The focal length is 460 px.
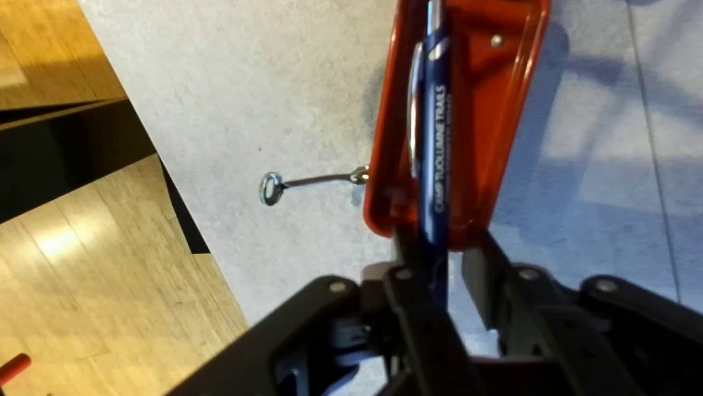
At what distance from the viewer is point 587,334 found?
0.308 feet

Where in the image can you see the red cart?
(485, 103)

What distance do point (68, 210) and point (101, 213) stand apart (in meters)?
0.10

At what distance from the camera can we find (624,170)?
0.21 meters

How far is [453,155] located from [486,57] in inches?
1.49

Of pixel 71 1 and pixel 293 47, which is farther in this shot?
pixel 71 1

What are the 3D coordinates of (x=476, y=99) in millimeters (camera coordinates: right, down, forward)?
(45, -36, 167)

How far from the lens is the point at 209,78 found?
222 mm

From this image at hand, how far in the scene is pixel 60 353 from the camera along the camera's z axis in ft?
4.67

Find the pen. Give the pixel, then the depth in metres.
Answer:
(436,129), 0.152 metres

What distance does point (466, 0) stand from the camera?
0.525ft

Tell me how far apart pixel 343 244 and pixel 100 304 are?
134.0cm

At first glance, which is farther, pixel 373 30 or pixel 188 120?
pixel 188 120

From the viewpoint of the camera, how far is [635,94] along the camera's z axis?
196 millimetres

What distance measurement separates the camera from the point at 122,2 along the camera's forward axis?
8.51 inches

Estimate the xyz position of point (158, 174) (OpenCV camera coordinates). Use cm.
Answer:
(-48.2, -5.8, 115.5)

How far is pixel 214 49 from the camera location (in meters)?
0.22

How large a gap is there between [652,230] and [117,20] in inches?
10.68

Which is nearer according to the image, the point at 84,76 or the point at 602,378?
the point at 602,378
